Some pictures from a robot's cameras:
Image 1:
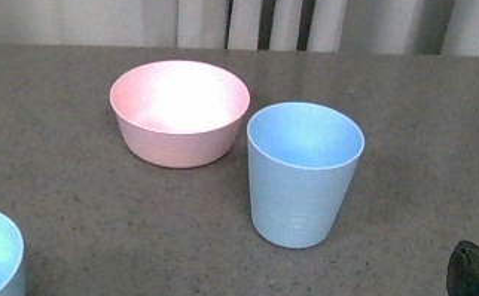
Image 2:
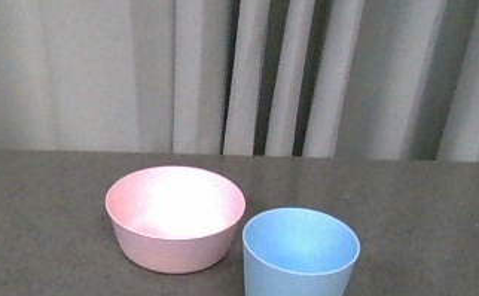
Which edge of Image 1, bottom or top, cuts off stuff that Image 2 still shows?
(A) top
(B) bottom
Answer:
A
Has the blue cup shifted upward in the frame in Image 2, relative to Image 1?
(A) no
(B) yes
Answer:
A
